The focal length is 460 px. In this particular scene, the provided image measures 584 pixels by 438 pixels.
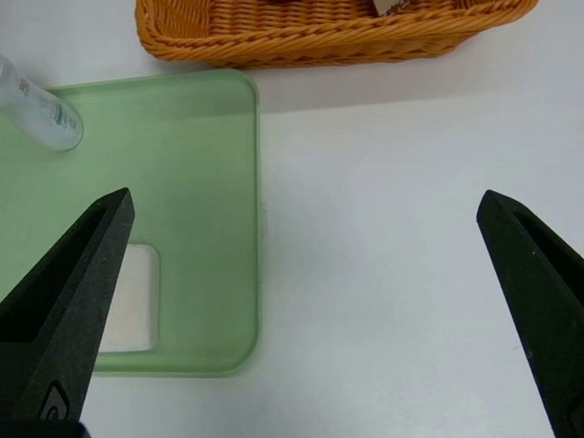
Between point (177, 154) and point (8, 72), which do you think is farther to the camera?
point (177, 154)

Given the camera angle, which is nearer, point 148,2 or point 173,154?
point 148,2

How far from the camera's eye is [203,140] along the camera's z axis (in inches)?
16.22

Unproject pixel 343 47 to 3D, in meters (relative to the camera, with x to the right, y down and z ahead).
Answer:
(0.042, -0.141, 0.377)

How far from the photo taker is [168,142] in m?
0.416

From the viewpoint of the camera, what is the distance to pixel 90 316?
88 millimetres

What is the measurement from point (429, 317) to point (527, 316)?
0.882 ft

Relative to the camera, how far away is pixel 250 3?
435 mm

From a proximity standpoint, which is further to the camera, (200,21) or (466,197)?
(200,21)

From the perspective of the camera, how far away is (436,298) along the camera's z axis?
1.171ft

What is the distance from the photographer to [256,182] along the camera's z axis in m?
0.396

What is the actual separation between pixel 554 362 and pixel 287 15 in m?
0.408

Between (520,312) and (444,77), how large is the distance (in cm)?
34.7

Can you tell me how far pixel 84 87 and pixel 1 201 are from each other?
0.136 m

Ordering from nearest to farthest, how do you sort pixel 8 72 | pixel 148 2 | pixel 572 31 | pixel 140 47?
1. pixel 8 72
2. pixel 148 2
3. pixel 572 31
4. pixel 140 47

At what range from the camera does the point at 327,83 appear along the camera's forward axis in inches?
16.36

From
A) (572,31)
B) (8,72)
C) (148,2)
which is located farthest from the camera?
(572,31)

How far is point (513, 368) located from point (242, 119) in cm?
29.7

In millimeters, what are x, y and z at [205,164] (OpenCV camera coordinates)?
(-78, -49, 406)

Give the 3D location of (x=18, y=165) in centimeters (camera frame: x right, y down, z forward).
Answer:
(-26.8, -5.2, 42.7)

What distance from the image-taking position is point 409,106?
401mm

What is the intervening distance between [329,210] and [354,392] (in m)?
0.145

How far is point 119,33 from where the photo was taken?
1.496 ft
